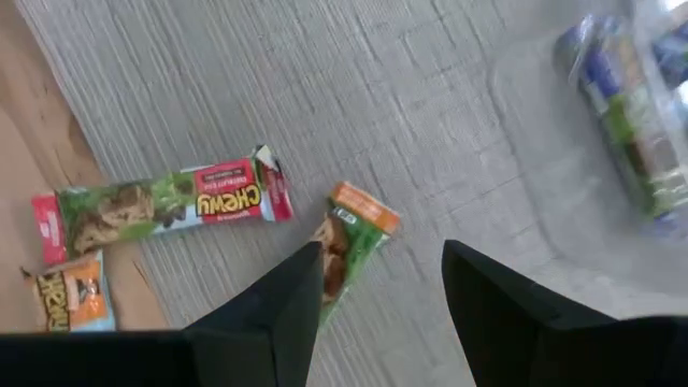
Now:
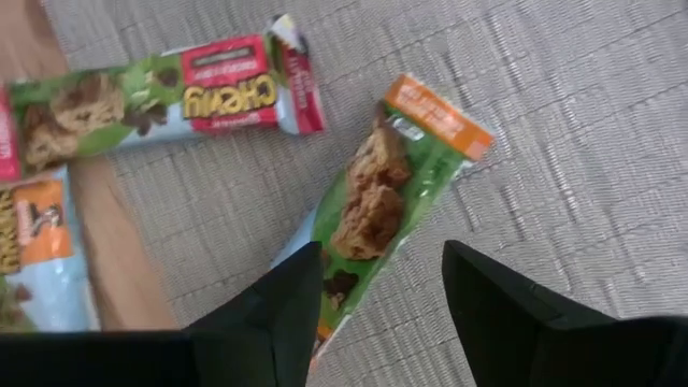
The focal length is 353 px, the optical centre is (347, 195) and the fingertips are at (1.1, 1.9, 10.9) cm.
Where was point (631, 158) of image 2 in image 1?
[485, 226]
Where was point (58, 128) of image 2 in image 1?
[104, 224]
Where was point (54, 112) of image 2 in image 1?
[101, 213]
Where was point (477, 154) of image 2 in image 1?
[391, 229]
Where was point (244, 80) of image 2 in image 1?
[238, 188]
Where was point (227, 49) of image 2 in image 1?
[226, 169]
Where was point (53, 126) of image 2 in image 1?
[99, 223]
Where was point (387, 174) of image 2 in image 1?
[335, 247]
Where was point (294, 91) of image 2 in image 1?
[271, 193]
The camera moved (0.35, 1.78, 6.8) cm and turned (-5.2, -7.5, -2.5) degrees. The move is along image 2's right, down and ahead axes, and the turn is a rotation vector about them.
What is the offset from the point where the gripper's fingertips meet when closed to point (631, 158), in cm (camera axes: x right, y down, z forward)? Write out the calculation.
Same point in image 1: (485, 226)
Lens distortion: small
With the camera's turn undone = (485, 226) rotated by (5.2, 7.5, 2.5) degrees = (540, 202)
Parallax in x = 540 - 631 = -91 px
Pixels from centre = 540 - 347 = 193 px
Depth = (focal length × move right - pixels from centre × move ahead) / parallax = (353 × 0.35 - 193 × 6.8) / (-91) = (123.55 - 1312.4) / (-91) = -1188.85 / (-91) = 13.1 cm
Right of the camera ≈ 10.7 cm
Down from the camera ≈ -1.4 cm
From the fingertips = (right, down, depth) - fingertips = (10.7, -1.4, 13.1) - (1.1, 1.9, 10.9) = (9.6, -3.3, 2.2) cm
Would closing now pinch that exact spot? no
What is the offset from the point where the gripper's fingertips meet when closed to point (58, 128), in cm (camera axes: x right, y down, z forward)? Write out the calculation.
Same point in image 1: (104, 224)
Lens distortion: small
With the camera's turn undone = (104, 224) rotated by (5.2, 7.5, 2.5) degrees = (167, 182)
Parallax in x = 167 - 58 = 109 px
Pixels from centre = 167 - 347 = -180 px
Depth = (focal length × move right - pixels from centre × move ahead) / parallax = (353 × 0.35 - (-180) × 6.8) / 109 = (123.55 - (-1224)) / 109 = 1347.55 / 109 = 12.4 cm
Right of the camera ≈ -10.4 cm
Down from the camera ≈ -2.4 cm
From the fingertips = (right, down, depth) - fingertips = (-10.4, -2.4, 12.4) - (1.1, 1.9, 10.9) = (-11.5, -4.3, 1.5) cm
Would closing now pinch that exact spot? no
